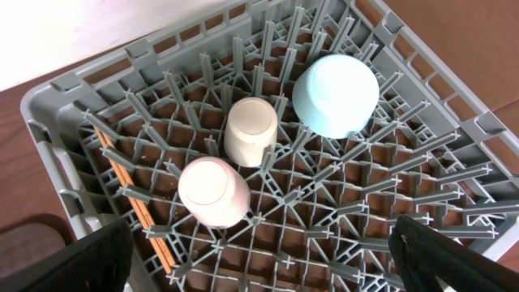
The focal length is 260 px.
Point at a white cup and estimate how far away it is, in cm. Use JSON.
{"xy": [251, 128], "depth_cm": 29.8}
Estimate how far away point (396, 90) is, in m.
0.426
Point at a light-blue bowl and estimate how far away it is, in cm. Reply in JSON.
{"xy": [336, 88], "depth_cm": 33.6}
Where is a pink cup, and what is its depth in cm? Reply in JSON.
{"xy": [213, 187], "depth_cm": 25.2}
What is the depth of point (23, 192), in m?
0.363
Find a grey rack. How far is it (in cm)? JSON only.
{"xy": [436, 162], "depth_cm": 39.2}
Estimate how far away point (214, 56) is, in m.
0.428
